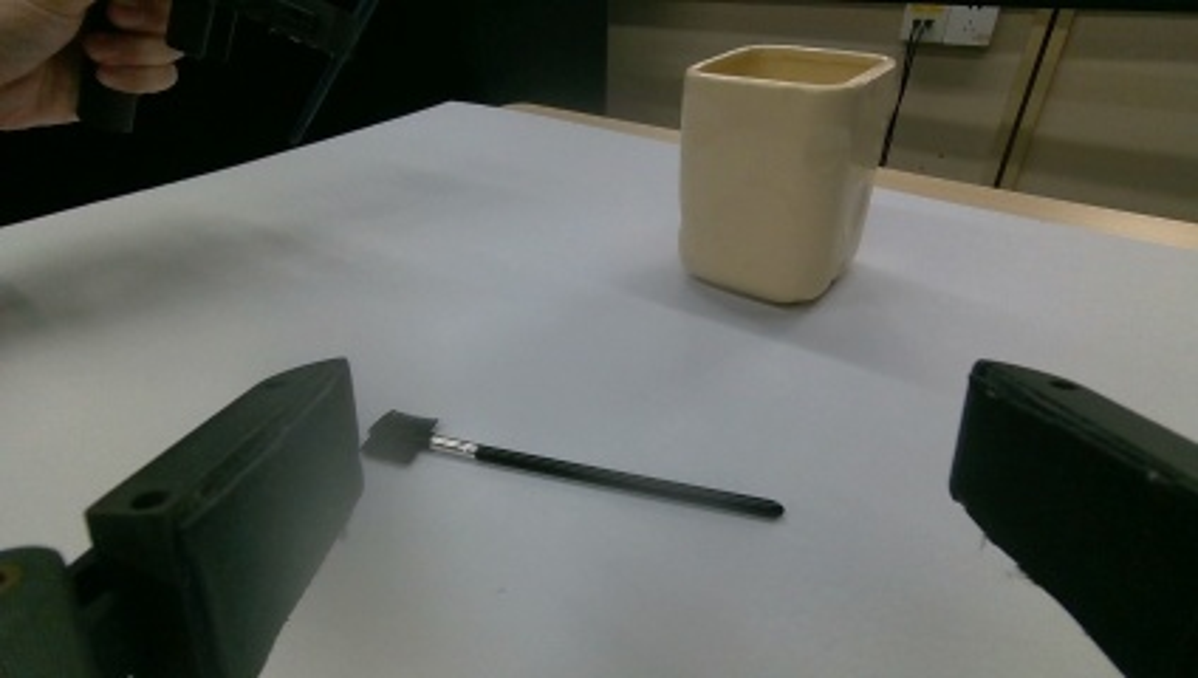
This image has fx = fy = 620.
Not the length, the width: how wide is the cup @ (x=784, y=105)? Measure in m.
Around 0.094 m, I'd say.
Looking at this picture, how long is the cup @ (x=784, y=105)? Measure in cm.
My estimate is 13.6 cm.
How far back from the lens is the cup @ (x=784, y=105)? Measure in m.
Roughly 0.261 m.
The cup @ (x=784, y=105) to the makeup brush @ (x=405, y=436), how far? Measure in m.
The distance is about 0.211 m.
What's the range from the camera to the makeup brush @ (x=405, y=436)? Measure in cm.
Depth: 25.1 cm.
